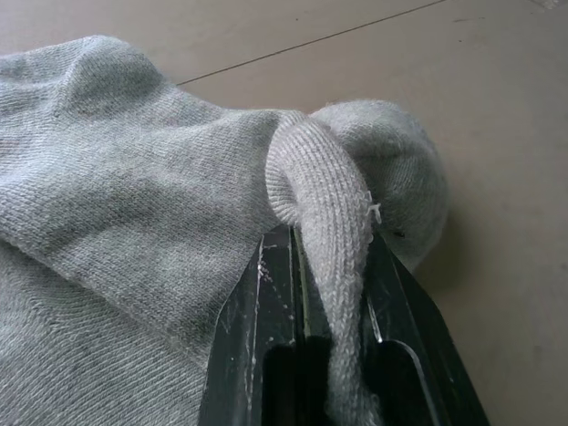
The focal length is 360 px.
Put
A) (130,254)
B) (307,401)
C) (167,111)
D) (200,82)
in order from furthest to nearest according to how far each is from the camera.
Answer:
(200,82) > (167,111) > (130,254) > (307,401)

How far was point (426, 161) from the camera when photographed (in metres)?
0.094

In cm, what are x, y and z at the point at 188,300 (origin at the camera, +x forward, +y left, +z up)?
(8.1, 2.2, -2.0)

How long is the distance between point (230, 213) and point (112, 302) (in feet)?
0.115

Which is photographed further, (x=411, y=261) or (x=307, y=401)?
(x=411, y=261)

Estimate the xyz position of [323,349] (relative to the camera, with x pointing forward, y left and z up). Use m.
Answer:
(0.060, -0.007, -0.023)

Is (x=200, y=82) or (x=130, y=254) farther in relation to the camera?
(x=200, y=82)

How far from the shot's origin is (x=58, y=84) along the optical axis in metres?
0.115

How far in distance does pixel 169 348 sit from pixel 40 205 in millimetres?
43

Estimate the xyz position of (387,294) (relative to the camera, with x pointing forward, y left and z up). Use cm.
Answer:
(6.2, -1.8, -1.4)

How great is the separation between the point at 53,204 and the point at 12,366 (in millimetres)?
36

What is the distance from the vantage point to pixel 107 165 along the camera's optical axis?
9.1 cm

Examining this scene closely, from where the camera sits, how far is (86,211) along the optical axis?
0.271 ft

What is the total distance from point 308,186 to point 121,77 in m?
0.087

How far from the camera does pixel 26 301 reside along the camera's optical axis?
8.3 cm

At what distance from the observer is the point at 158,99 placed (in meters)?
0.123

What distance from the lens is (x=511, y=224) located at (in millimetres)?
121

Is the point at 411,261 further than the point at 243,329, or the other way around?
the point at 411,261

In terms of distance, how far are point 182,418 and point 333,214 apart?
5.4 centimetres

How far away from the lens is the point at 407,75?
0.178m

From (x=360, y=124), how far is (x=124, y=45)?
0.098 metres

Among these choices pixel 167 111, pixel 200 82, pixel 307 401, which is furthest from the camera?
pixel 200 82

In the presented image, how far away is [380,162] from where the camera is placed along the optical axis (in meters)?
0.092
